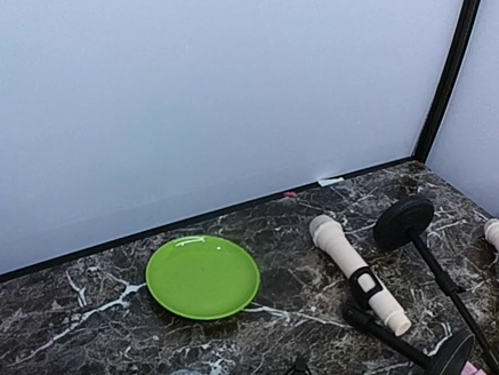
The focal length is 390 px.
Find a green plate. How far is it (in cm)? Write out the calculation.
Position in the image: (201, 277)
Edge pixels: (146, 277), (259, 277)
Span in pixels = 259 - 146 = 113 px
Physical span: about 15.0 cm
Depth = focal length * physical span / span in pixels = 390 * 15.0 / 113 = 51.8 cm
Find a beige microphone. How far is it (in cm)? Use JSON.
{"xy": [496, 231], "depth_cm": 64.2}
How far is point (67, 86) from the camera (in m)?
0.413
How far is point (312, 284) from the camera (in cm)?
55.1
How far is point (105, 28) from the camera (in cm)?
39.5
